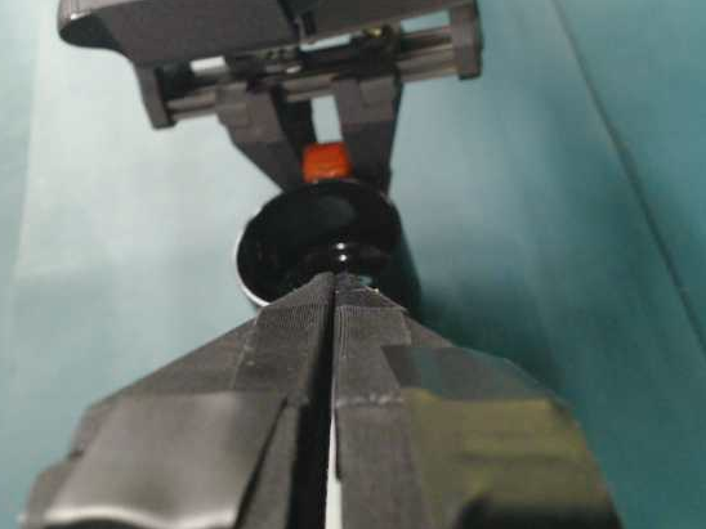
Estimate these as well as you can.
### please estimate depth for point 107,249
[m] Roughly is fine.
Approximately 0.45 meters.

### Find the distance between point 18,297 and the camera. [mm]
It's 446 millimeters away.

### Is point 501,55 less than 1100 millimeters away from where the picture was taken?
Yep.

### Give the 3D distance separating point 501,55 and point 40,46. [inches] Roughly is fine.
Just about 13 inches.

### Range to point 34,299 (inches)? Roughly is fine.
Maybe 17 inches.

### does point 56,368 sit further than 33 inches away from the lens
Nope.

